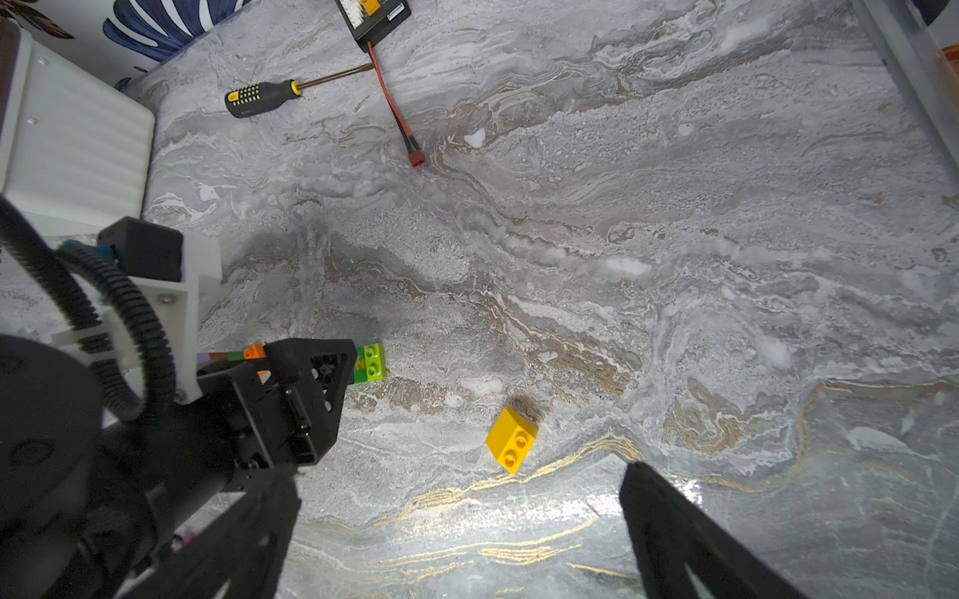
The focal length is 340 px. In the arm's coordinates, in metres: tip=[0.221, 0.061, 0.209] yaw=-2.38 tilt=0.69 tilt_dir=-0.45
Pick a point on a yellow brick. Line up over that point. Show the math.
Yellow brick: pixel (512, 440)
Where the gripper would land: (533, 400)
Error right in the image ≈ -0.014 m
Error up in the image ≈ -0.025 m
Image right, in the arm's axes = (cos(yaw), sin(yaw)) = (cos(-2.38), sin(-2.38)) = (-0.724, -0.690)
Image up, in the arm's axes = (-sin(yaw), cos(yaw)) = (0.690, -0.724)
Move = error right × image right + error up × image up = -0.014 × (-0.724, -0.690) + (-0.025) × (0.690, -0.724) = (-0.007, 0.028) m
Goal = tip + move = (0.221, 0.061) + (-0.007, 0.028) = (0.214, 0.089) m
Length of the move = √((-0.007)² + 0.028²) = 0.029 m
Lined up before the move (within 0.02 m)? 0.029 ≥ 0.02, so no
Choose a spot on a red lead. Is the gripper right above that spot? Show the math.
Red lead: pixel (394, 103)
Where the gripper would land: (533, 400)
Error right in the image ≈ -0.141 m
Error up in the image ≈ 0.287 m
Image right, in the arm's axes = (cos(yaw), sin(yaw)) = (cos(-2.38), sin(-2.38)) = (-0.724, -0.690)
Image up, in the arm's axes = (-sin(yaw), cos(yaw)) = (0.690, -0.724)
Move = error right × image right + error up × image up = -0.141 × (-0.724, -0.690) + 0.287 × (0.690, -0.724) = (0.300, -0.110) m
Goal = tip + move = (0.221, 0.061) + (0.300, -0.110) = (0.521, -0.049) m
Length of the move = √(0.300² + (-0.110)²) = 0.320 m
Lined up (within 0.02 m)? 0.320 ≥ 0.02, so no
